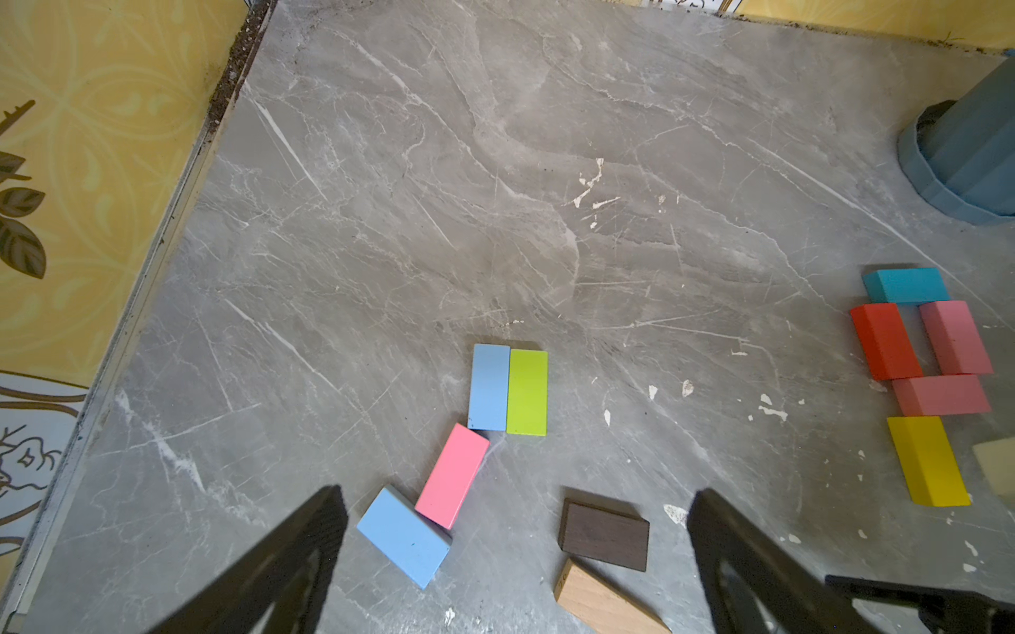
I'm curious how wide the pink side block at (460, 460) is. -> 0.028 m, roughly.
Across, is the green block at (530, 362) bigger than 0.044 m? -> Nope.
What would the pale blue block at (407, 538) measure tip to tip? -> It comes to about 0.060 m.
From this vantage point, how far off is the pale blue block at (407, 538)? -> 0.240 m, roughly.
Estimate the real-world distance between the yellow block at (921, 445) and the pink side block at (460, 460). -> I'd say 0.356 m.
